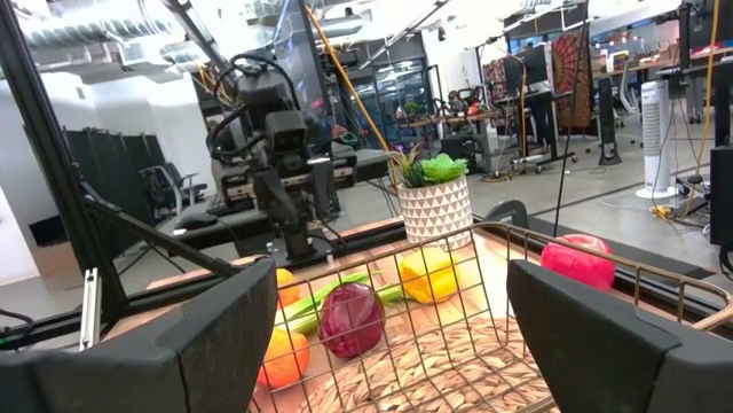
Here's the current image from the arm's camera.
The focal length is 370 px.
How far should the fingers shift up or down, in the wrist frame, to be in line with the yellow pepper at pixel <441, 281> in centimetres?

Down: 21.0cm

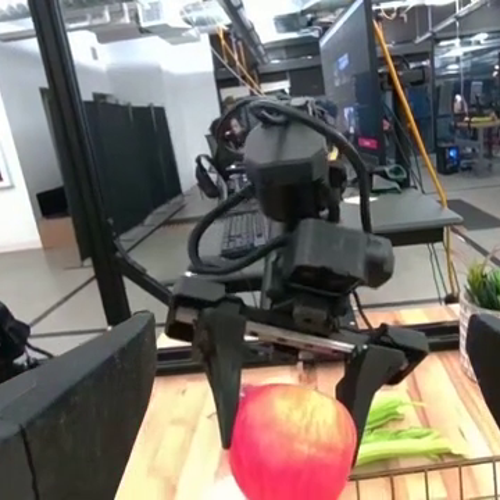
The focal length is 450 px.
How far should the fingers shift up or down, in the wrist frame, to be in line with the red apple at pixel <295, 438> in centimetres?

Down: 11.8cm

